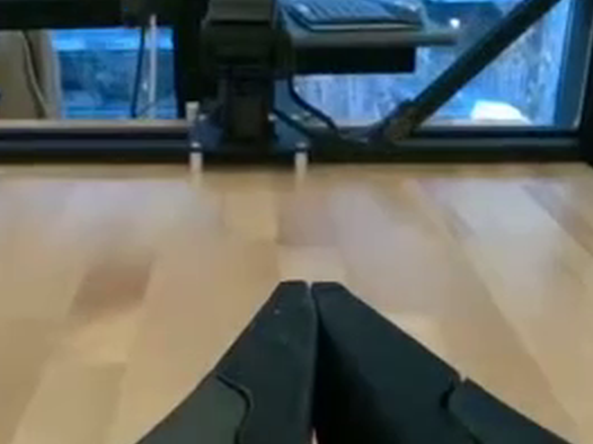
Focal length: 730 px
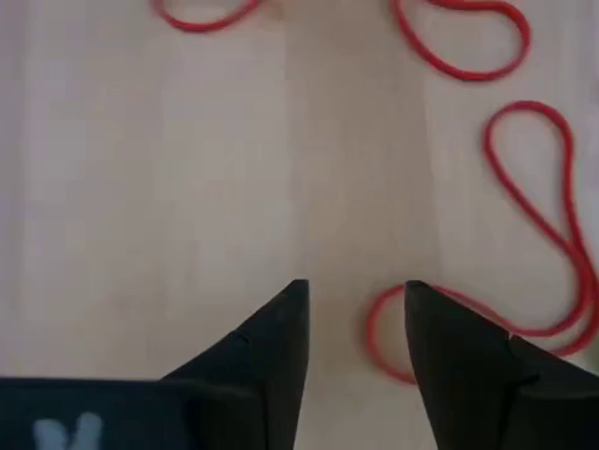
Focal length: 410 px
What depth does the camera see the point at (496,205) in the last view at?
0.134 m
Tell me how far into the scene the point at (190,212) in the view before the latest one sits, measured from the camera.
0.629 m
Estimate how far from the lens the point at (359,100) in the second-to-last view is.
1.251 m
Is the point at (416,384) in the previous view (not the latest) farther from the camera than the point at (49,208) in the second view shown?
No
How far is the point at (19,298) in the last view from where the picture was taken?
0.137 m
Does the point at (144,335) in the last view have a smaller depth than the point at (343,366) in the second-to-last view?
No
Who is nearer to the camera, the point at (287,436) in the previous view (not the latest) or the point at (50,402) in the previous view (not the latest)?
The point at (287,436) in the previous view (not the latest)
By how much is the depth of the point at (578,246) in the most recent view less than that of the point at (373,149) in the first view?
0.627 m
